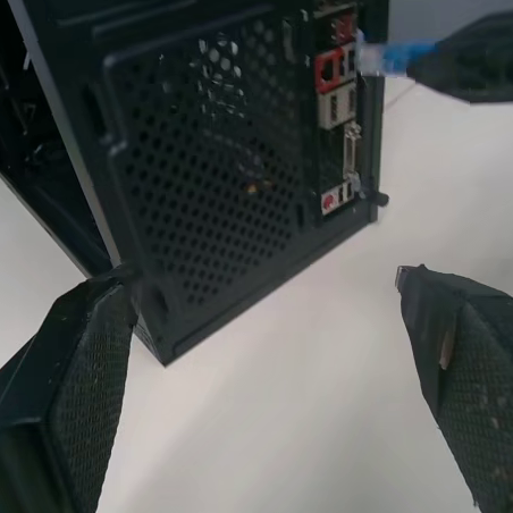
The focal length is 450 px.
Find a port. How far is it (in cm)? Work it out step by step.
Location: (338, 103)
Endpoints: (337, 89), (337, 125)
Span in pixels = 125 - 89 = 36 px
Real span ~ 2.0 cm
Depth = focal length * real span / span in pixels = 450 * 2.0 / 36 = 25.0 cm
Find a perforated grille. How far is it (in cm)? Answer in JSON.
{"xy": [209, 166], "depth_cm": 21.1}
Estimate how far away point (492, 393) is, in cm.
6.8
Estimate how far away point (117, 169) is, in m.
0.18
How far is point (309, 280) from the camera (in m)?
0.28
